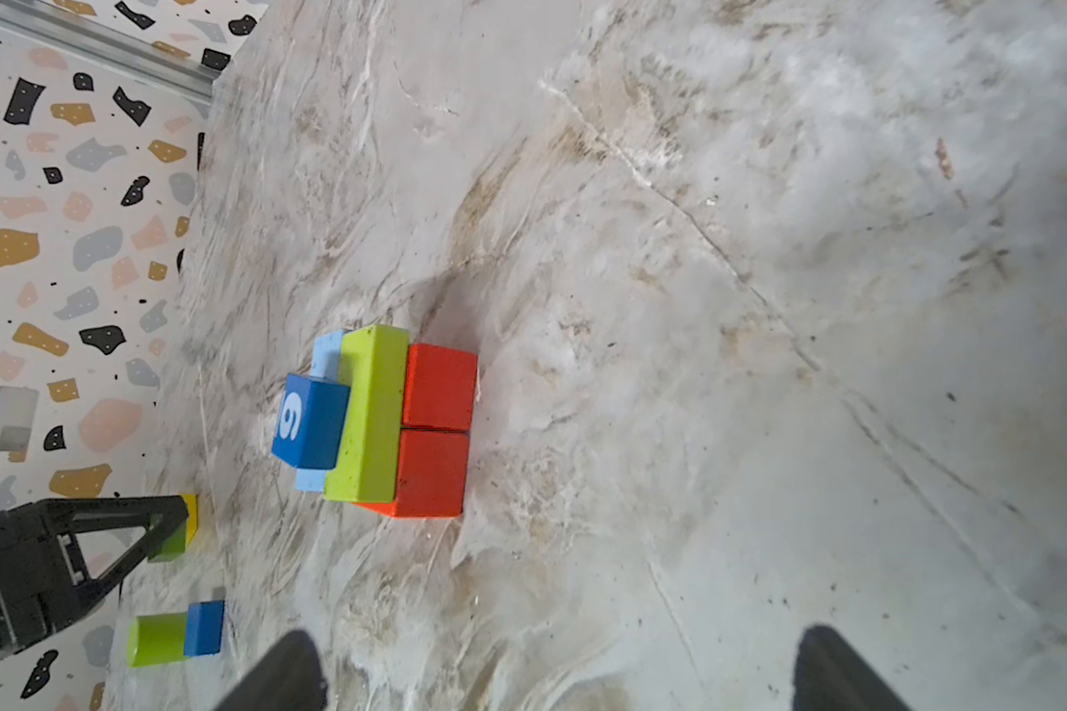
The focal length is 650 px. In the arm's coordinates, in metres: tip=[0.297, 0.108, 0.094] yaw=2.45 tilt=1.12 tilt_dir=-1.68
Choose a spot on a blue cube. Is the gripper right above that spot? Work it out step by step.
Blue cube: pixel (313, 412)
Where the gripper would land: (822, 628)
Offset right in the picture ≈ -0.154 m
Offset up in the picture ≈ 0.062 m
Picture right, in the arm's axes = (cos(yaw), sin(yaw)) = (cos(2.45), sin(2.45)) = (-0.770, 0.638)
Picture up, in the arm's axes = (-sin(yaw), cos(yaw)) = (-0.638, -0.770)
Move = offset right × picture right + offset up × picture up = -0.154 × (-0.770, 0.638) + 0.062 × (-0.638, -0.770) = (0.079, -0.146) m
New position = tip + move = (0.297, 0.108) + (0.079, -0.146) = (0.376, -0.038) m
Distance to move = √(0.079² + (-0.146)²) = 0.166 m
Lined up (within 0.02 m)? 0.166 ≥ 0.02, so no
